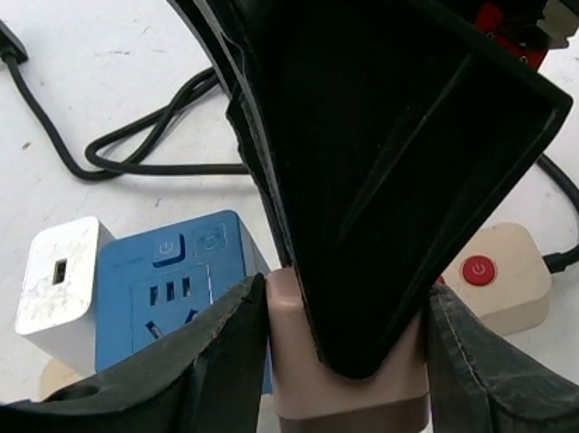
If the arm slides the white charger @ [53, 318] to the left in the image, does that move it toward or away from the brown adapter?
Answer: Away from.
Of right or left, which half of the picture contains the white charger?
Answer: Left.
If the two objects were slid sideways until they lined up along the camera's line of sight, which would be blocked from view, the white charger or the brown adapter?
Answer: The white charger.
